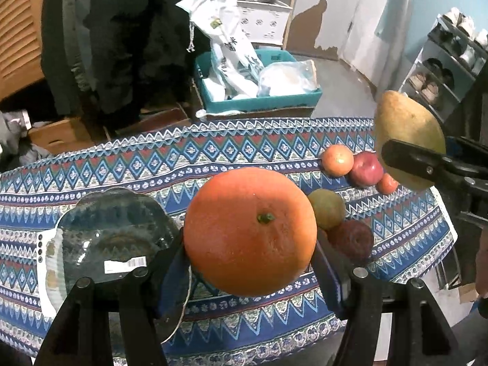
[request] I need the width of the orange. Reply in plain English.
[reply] Just about 5.9 centimeters.
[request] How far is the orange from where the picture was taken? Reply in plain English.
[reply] It's 7.8 centimeters away.
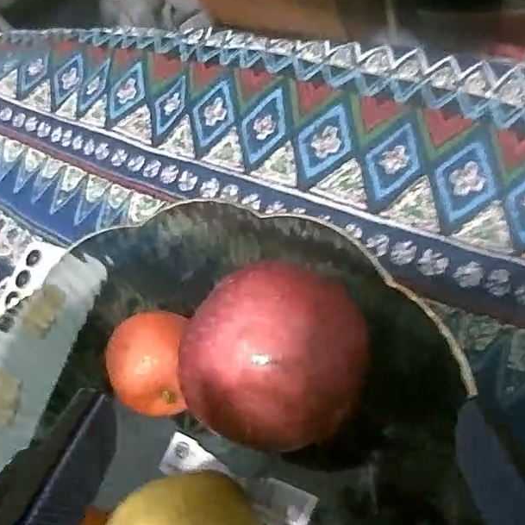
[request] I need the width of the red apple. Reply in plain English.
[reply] Just about 6.2 centimeters.
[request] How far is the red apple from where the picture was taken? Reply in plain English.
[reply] It's 16.1 centimeters away.
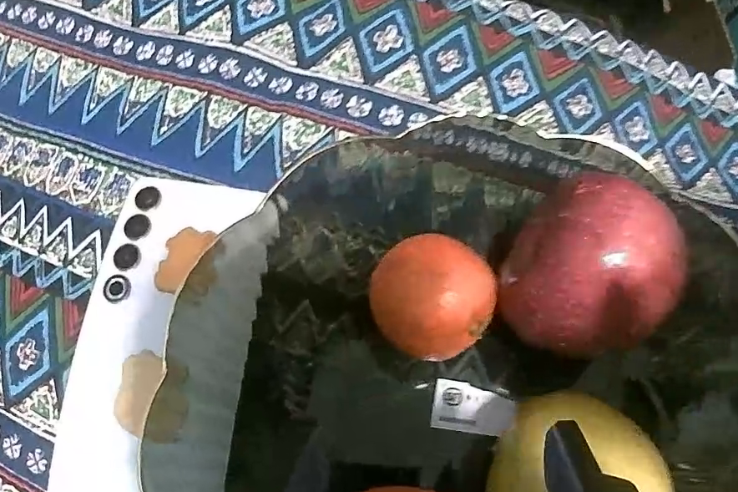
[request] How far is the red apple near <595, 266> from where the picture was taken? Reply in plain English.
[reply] It's 15.9 centimeters away.
